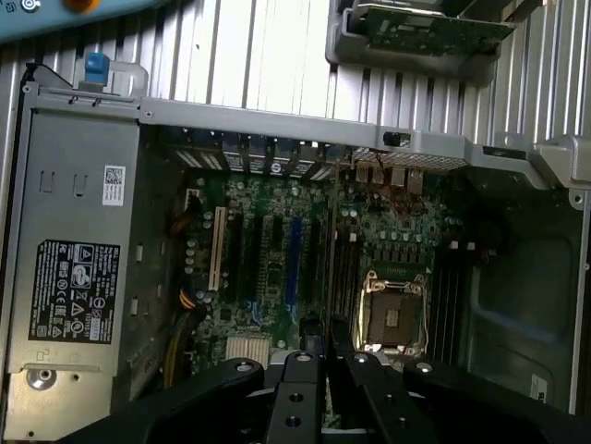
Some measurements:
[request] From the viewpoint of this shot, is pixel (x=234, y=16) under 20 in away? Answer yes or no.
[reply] yes
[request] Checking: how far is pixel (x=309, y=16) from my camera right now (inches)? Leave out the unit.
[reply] 16.4
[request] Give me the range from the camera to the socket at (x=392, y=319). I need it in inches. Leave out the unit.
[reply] 15.9
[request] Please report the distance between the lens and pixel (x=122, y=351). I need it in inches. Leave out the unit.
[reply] 9.5
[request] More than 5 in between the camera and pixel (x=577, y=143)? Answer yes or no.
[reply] yes
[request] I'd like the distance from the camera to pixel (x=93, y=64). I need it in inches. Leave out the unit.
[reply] 9.2
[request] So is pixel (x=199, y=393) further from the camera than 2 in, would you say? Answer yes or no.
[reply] yes
